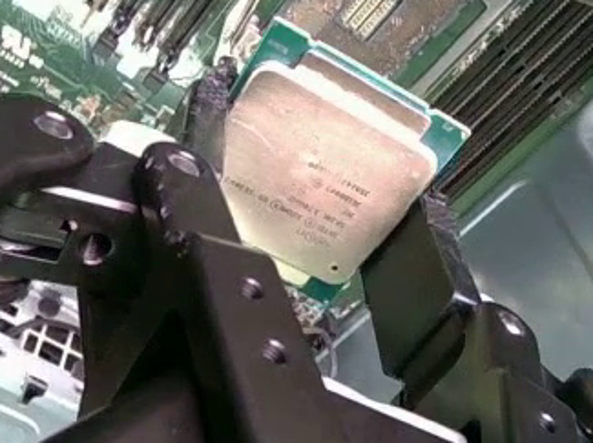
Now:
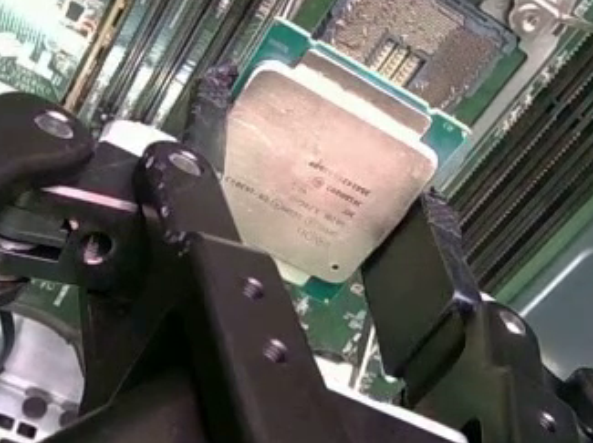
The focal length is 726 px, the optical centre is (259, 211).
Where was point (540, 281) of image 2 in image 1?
[478, 208]
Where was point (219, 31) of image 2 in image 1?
out of view
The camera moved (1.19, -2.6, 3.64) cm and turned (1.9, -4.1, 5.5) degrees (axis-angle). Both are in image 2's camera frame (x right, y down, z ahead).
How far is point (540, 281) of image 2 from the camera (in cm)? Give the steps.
Match in image 1: (478, 208)
Lens distortion: small
Without the rotation = (478, 208) rotated by (-1.9, 4.1, -5.5) degrees = (536, 208)
Parallax in y = 208 − 281 = -73 px
Pixels from centre = 208 − 211 = -3 px
Depth = (focal length × move down − pixels from centre × move ahead) ÷ parallax = (726 × (-2.6) − (-3) × 3.64) ÷ (-73) = (-1887.6 − (-10.92)) ÷ (-73) = -1876.68 ÷ (-73) = 25.7 cm
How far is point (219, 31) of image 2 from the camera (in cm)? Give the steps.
Match in image 1: out of view, so can't triangulate
Estimated depth ≈ 20.9 cm
